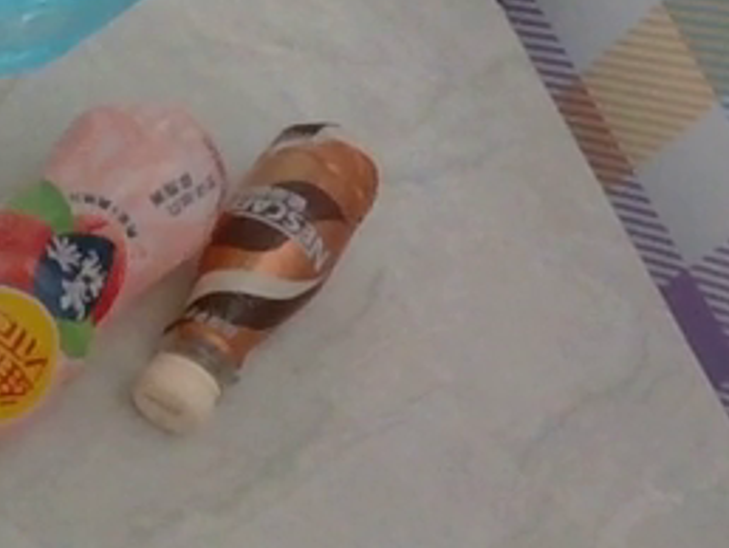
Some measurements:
Which direction must the brown-orange bottle be moved, horizontally, to be centred in the photograph? -> Right.
Would the brown-orange bottle be too wide to fit between fingers spread 0.09m apart? -> No.
